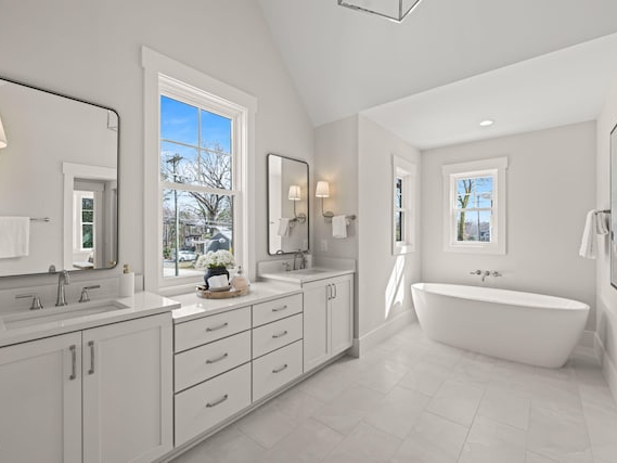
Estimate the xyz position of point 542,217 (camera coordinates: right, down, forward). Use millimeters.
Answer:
(2773, -167, 3596)

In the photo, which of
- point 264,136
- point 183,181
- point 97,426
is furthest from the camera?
point 264,136

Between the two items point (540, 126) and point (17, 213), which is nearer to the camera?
point (17, 213)

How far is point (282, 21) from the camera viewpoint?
115 inches

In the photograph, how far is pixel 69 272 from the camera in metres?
1.78

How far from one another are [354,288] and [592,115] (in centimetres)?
307

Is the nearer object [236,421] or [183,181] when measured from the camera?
[236,421]

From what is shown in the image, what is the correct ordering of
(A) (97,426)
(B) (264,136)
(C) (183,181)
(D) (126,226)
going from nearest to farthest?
(A) (97,426)
(D) (126,226)
(C) (183,181)
(B) (264,136)

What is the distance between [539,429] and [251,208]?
2.70 m

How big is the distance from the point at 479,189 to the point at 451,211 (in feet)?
1.51

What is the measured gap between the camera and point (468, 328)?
3237 mm

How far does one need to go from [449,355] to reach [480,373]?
420 mm

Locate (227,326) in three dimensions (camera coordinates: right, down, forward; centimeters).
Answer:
(-53, 62, 197)

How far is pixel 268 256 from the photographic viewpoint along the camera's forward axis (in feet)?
10.0

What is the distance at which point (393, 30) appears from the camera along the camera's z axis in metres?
2.48

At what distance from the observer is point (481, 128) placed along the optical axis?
11.7ft

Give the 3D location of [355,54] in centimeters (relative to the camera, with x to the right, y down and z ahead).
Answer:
(43, -163, 278)

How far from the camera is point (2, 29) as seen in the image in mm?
1561

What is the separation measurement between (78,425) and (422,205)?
4412 millimetres

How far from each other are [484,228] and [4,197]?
4716 millimetres

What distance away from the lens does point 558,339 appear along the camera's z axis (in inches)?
109

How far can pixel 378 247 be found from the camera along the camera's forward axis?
3.55 meters

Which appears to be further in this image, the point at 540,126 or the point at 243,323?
the point at 540,126
